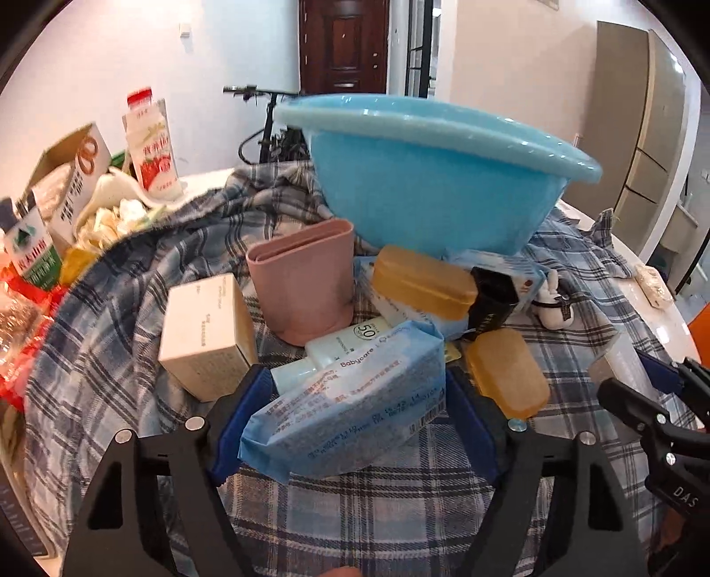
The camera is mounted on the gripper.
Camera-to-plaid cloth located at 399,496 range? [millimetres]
I'd say 106 mm.
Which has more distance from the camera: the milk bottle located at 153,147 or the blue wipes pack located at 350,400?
The milk bottle.
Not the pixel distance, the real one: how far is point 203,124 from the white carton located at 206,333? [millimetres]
I get 1419 mm.
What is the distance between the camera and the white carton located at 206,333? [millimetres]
Roughly 113 mm from the viewpoint.
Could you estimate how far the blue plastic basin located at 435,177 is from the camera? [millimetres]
It's about 138 mm away.
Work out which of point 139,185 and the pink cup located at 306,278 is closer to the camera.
The pink cup located at 306,278 is nearer the lens.
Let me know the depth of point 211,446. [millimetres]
It's 62 mm away.
